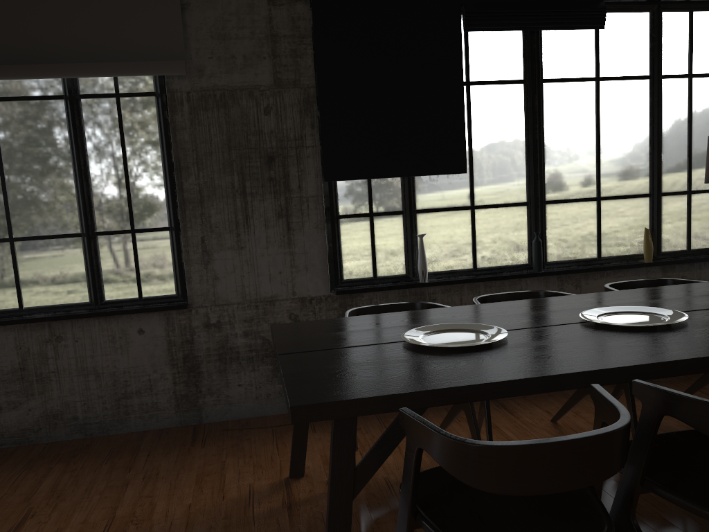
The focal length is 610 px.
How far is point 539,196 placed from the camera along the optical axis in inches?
211

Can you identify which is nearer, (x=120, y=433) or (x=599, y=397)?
(x=599, y=397)

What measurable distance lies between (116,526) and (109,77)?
10.5ft

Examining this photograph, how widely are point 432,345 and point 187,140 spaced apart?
9.28 ft

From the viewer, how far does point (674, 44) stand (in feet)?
17.9

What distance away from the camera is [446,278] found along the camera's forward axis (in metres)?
5.30

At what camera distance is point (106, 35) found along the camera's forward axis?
14.7 feet

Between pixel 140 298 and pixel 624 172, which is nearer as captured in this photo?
pixel 140 298

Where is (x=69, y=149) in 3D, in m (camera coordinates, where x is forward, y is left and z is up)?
(4.67, 2.17, 1.04)

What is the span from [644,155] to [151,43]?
4271mm

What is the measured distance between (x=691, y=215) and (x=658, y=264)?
0.62m

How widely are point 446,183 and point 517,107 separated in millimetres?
902

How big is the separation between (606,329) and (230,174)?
3.03 meters

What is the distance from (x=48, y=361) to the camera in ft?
15.6

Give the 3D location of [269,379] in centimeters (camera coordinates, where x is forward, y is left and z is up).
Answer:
(507, 70, -78)

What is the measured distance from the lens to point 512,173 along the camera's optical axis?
5324 millimetres

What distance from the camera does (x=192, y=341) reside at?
4.92 meters

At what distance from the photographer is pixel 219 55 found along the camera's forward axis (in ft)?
15.4

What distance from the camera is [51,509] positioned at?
370 cm

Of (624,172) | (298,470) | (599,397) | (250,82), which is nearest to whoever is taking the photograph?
(599,397)

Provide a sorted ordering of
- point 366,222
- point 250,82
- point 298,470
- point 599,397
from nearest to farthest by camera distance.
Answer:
point 599,397, point 298,470, point 250,82, point 366,222

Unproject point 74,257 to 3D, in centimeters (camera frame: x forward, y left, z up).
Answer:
(478, 218, 22)

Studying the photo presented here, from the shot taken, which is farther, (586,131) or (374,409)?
(586,131)
